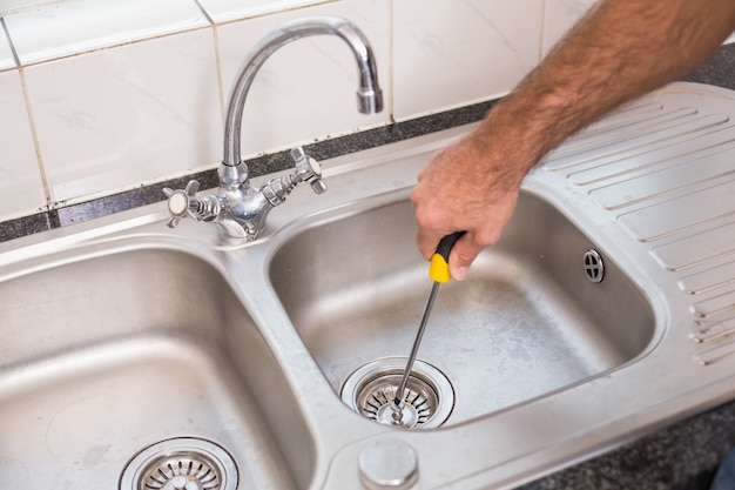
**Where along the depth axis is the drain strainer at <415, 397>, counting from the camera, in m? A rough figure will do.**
1.51

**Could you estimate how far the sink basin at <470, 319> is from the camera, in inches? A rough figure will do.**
62

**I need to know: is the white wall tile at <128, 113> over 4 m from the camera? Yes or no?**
no

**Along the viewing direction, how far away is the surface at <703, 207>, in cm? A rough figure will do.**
151

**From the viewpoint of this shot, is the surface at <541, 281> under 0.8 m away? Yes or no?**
no

